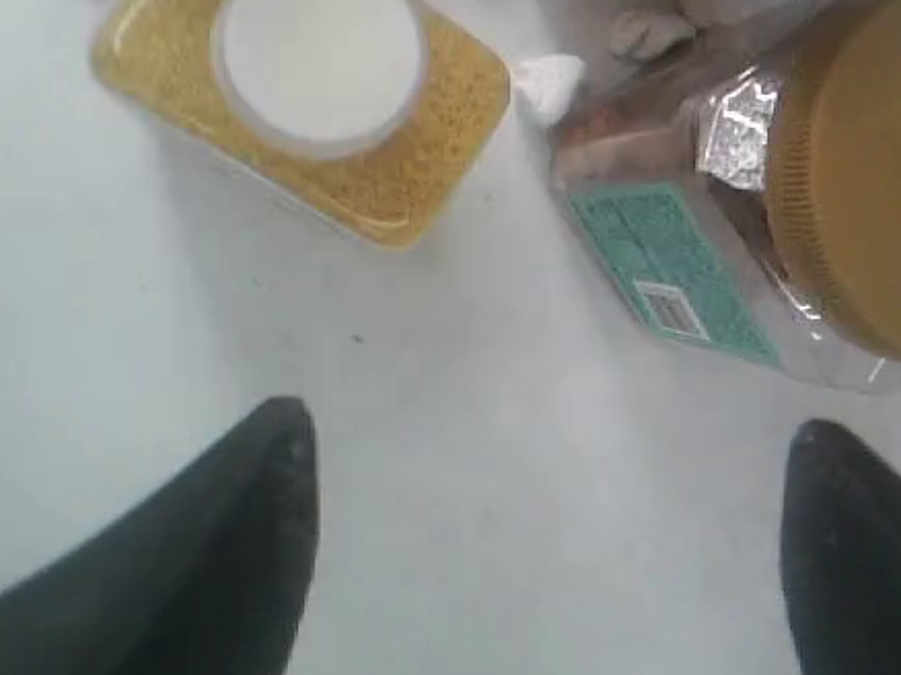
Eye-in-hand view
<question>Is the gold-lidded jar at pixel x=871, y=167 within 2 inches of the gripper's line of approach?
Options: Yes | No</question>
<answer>No</answer>
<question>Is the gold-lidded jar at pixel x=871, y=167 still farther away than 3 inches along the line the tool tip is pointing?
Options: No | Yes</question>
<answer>Yes</answer>
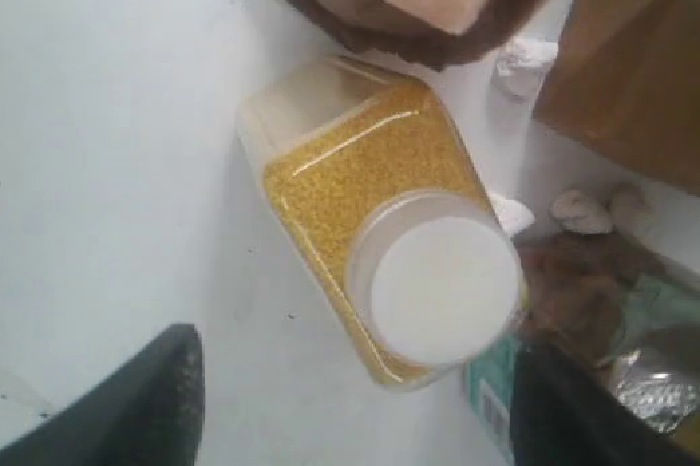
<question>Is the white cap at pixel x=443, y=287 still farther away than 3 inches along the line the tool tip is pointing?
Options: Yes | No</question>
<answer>No</answer>
